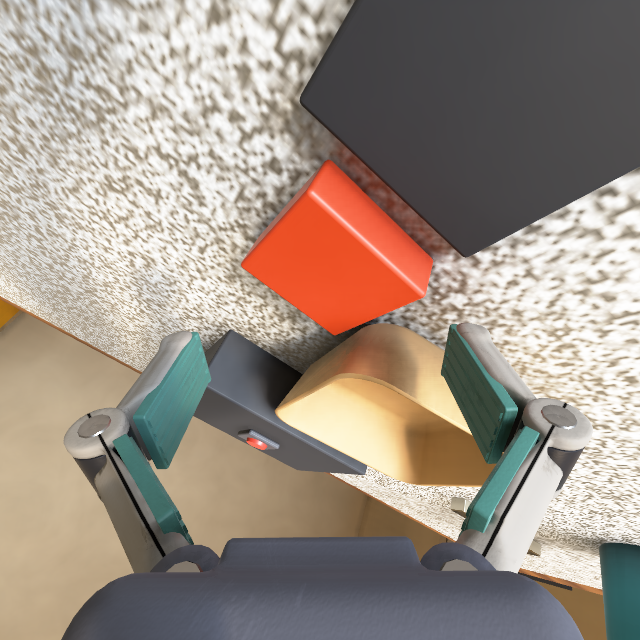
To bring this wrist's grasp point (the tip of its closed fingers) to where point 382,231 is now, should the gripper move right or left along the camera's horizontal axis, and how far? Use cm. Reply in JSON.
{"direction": "right", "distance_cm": 2.2}

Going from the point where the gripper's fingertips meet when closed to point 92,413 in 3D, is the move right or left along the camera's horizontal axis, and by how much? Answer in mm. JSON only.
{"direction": "left", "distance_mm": 66}

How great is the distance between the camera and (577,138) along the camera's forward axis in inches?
3.35

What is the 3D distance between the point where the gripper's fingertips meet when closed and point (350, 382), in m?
0.13

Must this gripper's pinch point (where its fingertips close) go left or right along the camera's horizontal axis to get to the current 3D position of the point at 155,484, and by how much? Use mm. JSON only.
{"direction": "left", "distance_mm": 39}

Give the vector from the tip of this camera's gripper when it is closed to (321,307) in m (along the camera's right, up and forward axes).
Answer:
(-0.001, 0.019, 0.021)

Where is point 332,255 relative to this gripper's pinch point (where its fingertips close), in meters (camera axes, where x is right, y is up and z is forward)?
(0.003, 0.037, -0.008)

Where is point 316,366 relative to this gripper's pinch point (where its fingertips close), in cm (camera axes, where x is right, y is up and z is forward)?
(-0.4, -1.8, 8.6)

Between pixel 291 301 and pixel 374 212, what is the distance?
0.194ft

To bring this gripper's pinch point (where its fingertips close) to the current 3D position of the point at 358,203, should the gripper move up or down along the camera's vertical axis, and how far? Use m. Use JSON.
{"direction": "up", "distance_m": 0.055}

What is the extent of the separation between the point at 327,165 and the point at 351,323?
0.232 ft

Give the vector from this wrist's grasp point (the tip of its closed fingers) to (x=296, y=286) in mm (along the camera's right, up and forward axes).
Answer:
(-12, 28, 15)

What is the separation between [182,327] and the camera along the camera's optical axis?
0.29 m

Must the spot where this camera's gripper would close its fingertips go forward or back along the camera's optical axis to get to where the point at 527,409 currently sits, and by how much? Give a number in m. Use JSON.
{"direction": "back", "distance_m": 0.047}

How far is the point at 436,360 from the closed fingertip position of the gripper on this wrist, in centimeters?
6.9

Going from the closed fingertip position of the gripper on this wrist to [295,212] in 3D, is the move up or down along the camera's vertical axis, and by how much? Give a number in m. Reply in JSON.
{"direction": "up", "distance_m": 0.051}

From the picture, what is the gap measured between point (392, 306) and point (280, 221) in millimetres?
57

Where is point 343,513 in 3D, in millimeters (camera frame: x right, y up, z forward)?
(228, -1878, 3245)

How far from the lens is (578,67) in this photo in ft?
0.25

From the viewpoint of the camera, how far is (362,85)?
3.63 inches
